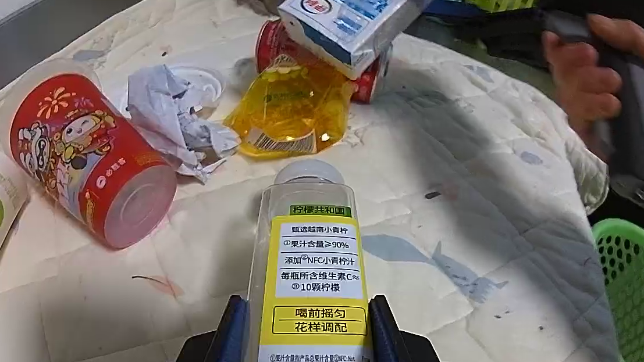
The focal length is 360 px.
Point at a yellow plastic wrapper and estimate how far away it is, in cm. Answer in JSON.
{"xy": [294, 118], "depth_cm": 23.5}
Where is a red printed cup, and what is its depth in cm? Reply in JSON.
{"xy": [90, 164], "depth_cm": 15.7}
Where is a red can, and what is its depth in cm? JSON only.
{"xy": [273, 42], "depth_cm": 27.6}
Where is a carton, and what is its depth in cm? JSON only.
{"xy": [358, 2], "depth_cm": 20.1}
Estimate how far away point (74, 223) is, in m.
0.198
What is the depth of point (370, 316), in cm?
11.1
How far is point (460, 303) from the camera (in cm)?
18.7
